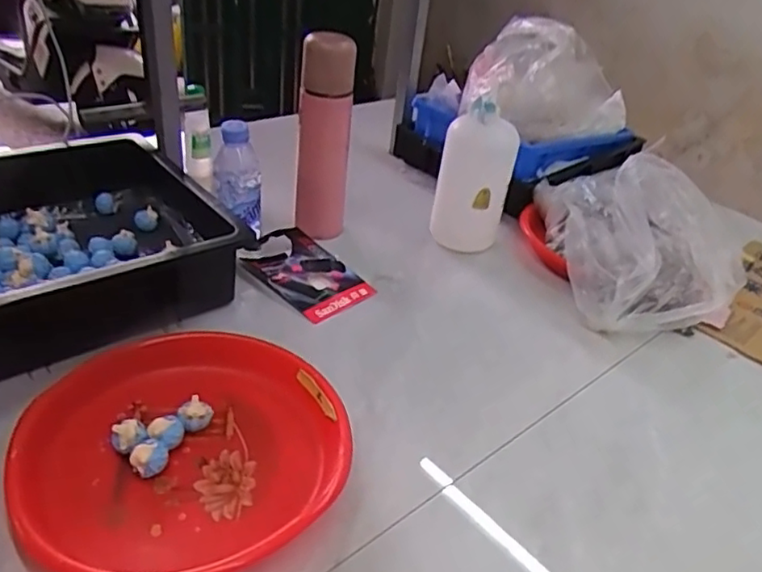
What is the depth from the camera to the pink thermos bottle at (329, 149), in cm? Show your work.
Edges: (330, 32), (317, 239)
Actual size parallel to the image plane ≈ 26.4 cm
Size in the image = sqrt((330 - 317)^2 + (239 - 32)^2) = 207 px
Focal length ≈ 620 px
Distance from the camera = focal length * actual size / size in the image = 620 * 26.4 / 207 = 79.1 cm
